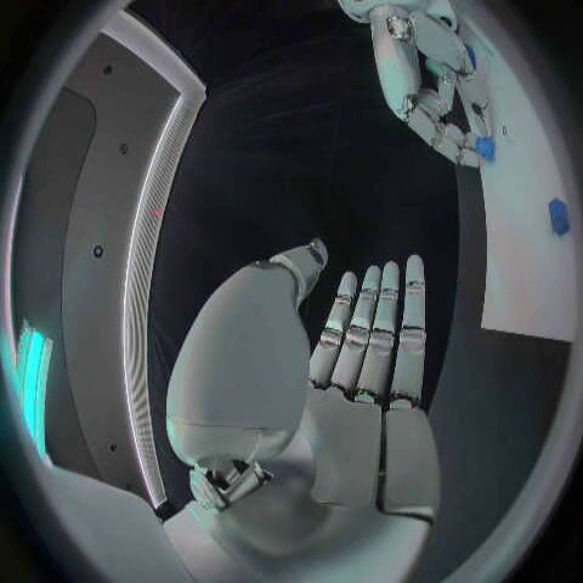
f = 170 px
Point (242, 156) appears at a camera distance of 69.9 centimeters.
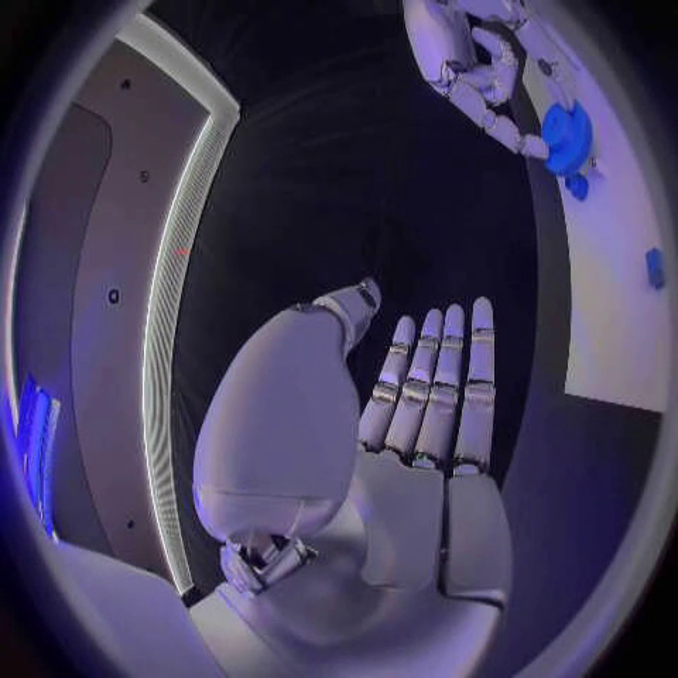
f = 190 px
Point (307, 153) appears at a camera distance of 66.0 centimeters.
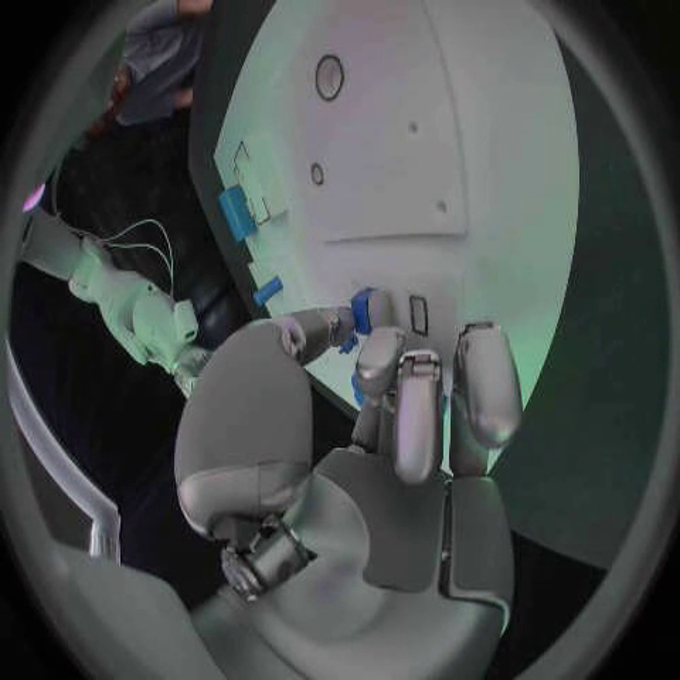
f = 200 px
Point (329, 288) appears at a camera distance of 17.7 centimeters.
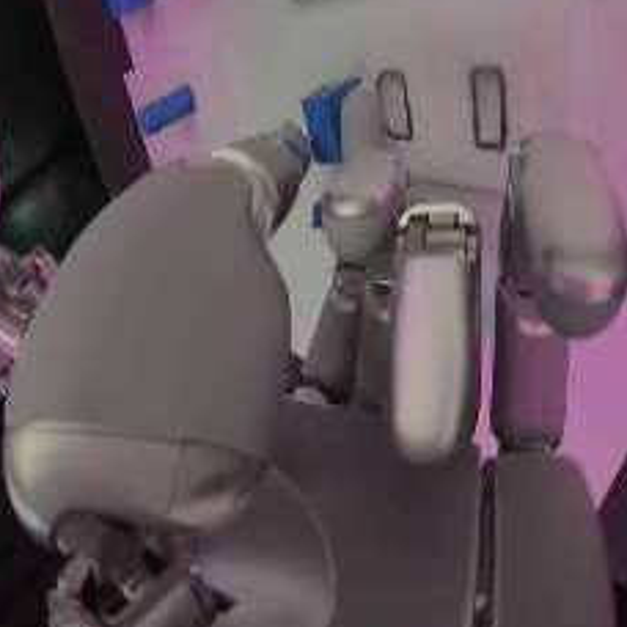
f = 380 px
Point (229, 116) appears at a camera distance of 20.7 centimeters.
